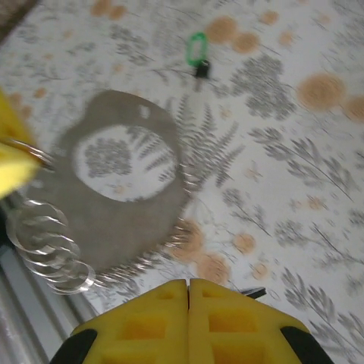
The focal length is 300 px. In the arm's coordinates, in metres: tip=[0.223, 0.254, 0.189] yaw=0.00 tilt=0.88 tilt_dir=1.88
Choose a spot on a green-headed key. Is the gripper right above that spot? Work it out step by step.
Green-headed key: pixel (197, 52)
Going straight down, the gripper lands at: (258, 297)
Gap right in the image ~ -0.041 m
Gap up in the image ~ 0.274 m
Image right, in the arm's axes = (cos(yaw), sin(yaw)) = (cos(0.00), sin(0.00)) = (1.000, 0.000)
Image up, in the arm's axes = (-sin(yaw), cos(yaw)) = (0.000, 1.000)
Move = gap right * image right + gap up * image up = -0.041 * (1.000, 0.000) + 0.274 * (0.000, 1.000) = (-0.041, 0.274) m
Goal = tip + move = (0.223, 0.254) + (-0.041, 0.274) = (0.182, 0.528) m
Distance to move = sqrt((-0.041)**2 + 0.274**2) = 0.277 m
Lined up (within 0.02 m)? 0.277 >= 0.02, so no
